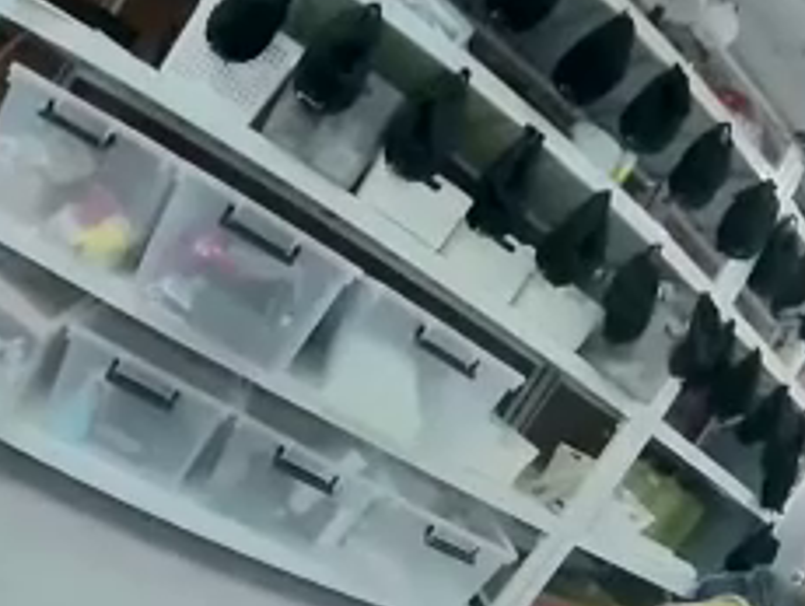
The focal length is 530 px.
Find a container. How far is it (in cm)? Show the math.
Position in the image: (243, 274)
Opposite edges: (160, 224), (315, 325)
Size in pixels = √((315 - 160)² + (325 - 224)²) = 185 px
Physical size ≈ 37.8 cm
Depth = focal length · physical size / size in pixels = 530 · 37.8 / 185 = 108.3 cm
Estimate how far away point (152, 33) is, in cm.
140.1
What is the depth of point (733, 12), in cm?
125.8
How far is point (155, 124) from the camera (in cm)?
139.9
